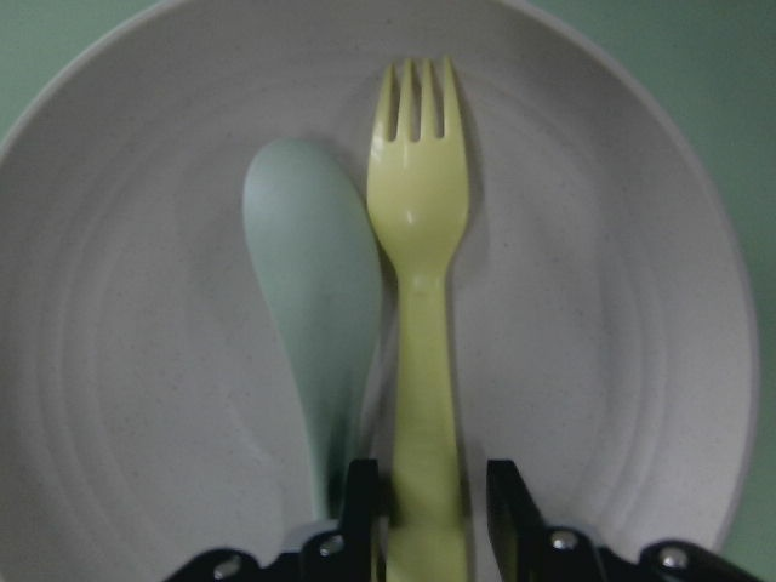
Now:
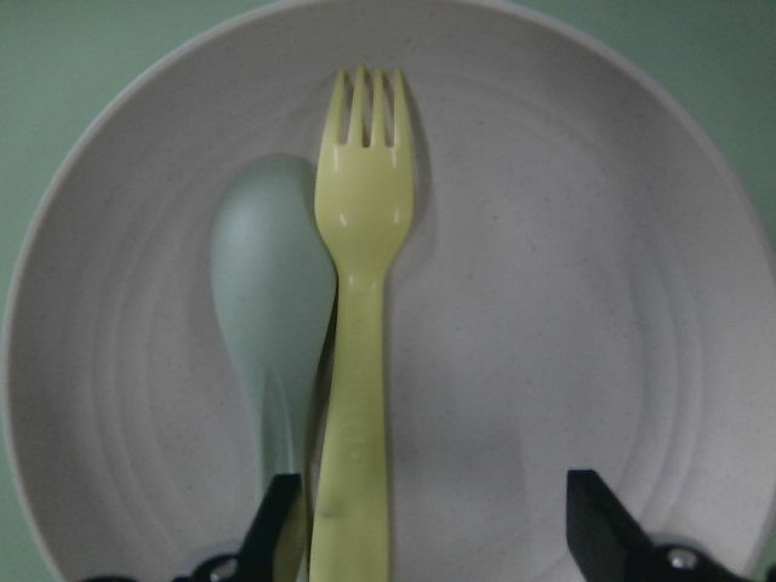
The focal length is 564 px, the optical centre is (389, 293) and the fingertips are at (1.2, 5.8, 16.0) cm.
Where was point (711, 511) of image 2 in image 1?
[666, 518]
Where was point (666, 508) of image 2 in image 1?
[622, 514]
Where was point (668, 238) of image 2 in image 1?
[640, 241]
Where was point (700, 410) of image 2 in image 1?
[661, 417]
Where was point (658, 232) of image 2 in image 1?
[631, 234]
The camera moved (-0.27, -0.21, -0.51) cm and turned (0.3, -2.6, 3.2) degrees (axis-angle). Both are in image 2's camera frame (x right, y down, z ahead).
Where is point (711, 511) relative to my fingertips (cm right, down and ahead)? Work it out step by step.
In image 1: (666, 518)
Lens distortion: small
Without the rotation = (666, 518) rotated by (-0.3, 2.6, -3.2) degrees = (712, 510)
Shift in x = 712 - 711 = 1 px, too small to triangulate
Depth ≈ 15.5 cm
Right of the camera = (x - centre x) × depth / focal length = (711 - 389) × 15.5 / 564 = 8.8 cm
Down from the camera = (y - centre y) × depth / focal length = (511 - 293) × 15.5 / 564 = 6.0 cm
Offset = (right, down, depth) - fingertips = (8.8, 6.0, 15.5) - (1.2, 5.8, 16.0) = (7.6, 0.2, -0.5) cm
Would the fingertips close on that exact spot? no
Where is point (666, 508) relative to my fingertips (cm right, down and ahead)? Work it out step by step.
In image 1: (622, 514)
Lens distortion: small
Without the rotation = (622, 514) rotated by (-0.3, 2.6, -3.2) degrees = (666, 508)
Shift in x = 666 - 666 = 0 px, too small to triangulate
Depth ≈ 15.9 cm
Right of the camera = (x - centre x) × depth / focal length = (666 - 389) × 15.9 / 564 = 7.8 cm
Down from the camera = (y - centre y) × depth / focal length = (508 - 293) × 15.9 / 564 = 6.1 cm
Offset = (right, down, depth) - fingertips = (7.8, 6.1, 15.9) - (1.2, 5.8, 16.0) = (6.6, 0.3, -0.1) cm
Would the fingertips close on that exact spot? no
